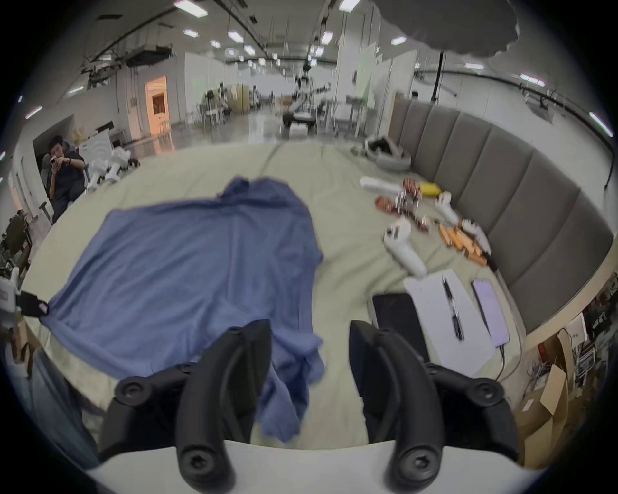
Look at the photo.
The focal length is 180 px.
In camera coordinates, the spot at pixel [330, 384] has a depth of 7.1 in.
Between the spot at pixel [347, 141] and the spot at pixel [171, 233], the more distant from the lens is the spot at pixel [347, 141].
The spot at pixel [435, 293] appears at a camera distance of 10.9 in.
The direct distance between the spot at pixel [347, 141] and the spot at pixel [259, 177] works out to 123.9 in.
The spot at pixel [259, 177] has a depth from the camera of 20.5 in.
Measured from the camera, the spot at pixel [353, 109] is 136.7 in away.
